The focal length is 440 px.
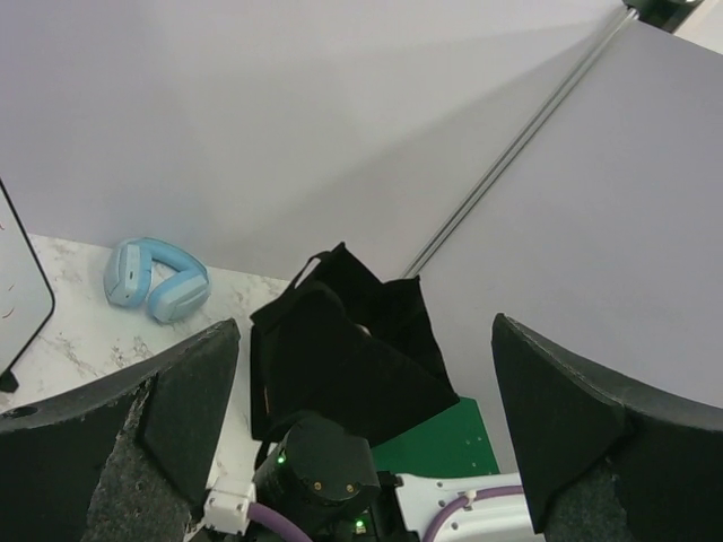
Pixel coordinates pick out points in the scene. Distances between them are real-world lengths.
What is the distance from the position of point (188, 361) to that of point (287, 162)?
82.4 centimetres

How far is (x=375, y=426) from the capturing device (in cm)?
73.9

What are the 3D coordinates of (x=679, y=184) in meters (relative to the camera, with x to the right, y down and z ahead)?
(0.596, -0.169, 0.837)

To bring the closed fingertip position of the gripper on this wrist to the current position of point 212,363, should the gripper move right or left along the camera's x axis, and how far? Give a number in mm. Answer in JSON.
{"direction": "left", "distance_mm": 42}

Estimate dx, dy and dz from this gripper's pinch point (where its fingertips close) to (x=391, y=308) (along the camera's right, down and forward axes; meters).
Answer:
(0.045, 0.048, 0.667)

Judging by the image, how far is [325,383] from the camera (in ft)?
2.144

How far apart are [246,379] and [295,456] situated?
58.4 centimetres

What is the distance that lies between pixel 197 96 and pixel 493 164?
729mm

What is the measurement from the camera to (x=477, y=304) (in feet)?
3.708

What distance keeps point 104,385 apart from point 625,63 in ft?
3.805

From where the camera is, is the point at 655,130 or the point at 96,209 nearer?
the point at 96,209

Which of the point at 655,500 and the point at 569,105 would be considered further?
the point at 569,105

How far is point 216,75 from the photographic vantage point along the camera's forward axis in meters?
0.715

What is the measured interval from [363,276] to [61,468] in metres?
0.693

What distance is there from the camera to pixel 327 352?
2.182ft

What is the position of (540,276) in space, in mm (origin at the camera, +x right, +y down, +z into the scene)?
(397, 7, 1015)

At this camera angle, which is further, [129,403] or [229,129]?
[229,129]

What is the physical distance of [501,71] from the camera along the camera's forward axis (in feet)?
3.092

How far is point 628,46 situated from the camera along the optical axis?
3.117 feet

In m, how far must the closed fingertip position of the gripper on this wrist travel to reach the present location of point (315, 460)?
0.150

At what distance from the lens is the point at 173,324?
2.635ft

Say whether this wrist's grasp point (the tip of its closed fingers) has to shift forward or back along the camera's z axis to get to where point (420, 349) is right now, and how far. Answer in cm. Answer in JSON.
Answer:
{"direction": "forward", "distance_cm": 60.0}

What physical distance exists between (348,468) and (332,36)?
70.9 cm

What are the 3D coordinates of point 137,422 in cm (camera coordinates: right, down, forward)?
(-4.4, 2.9, 8.4)

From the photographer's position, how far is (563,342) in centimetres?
95.2

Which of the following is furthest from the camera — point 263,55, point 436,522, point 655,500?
point 263,55

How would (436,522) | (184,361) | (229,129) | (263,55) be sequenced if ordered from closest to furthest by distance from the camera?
1. (184,361)
2. (436,522)
3. (263,55)
4. (229,129)
